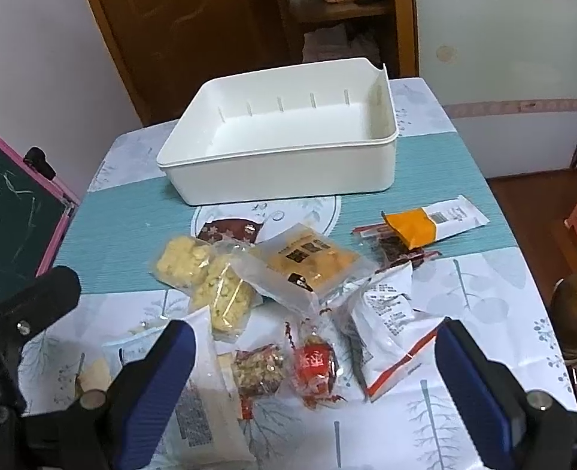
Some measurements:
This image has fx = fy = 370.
(1) Any idea how far the red sweet @ (313, 366) is from the spot at pixel (462, 167) (metres)? Leave out the unit.
Solution: 0.339
(2) what is distance between the white pouch @ (388, 322) and the nut bar @ (261, 368)
Answer in metres. Leave out the unit.
Solution: 0.116
(3) Camera distance of the spot at pixel (154, 69) (metres)? Leave out the unit.
Solution: 1.611
(4) I need to know which of the nut bar @ (261, 368) and the spot at pixel (319, 190) is farther from the camera.
Solution: spot at pixel (319, 190)
(5) What is the depth value of the white pouch @ (388, 322) (metres)? Leave out the unit.
Solution: 0.281
(6) What's the distance from my viewpoint to the spot at pixel (383, 336) (metres)? Leave out the unit.
Solution: 0.279
(7) Say the depth of the red sweet @ (313, 366). Answer in metres. Leave out the unit.
Solution: 0.289
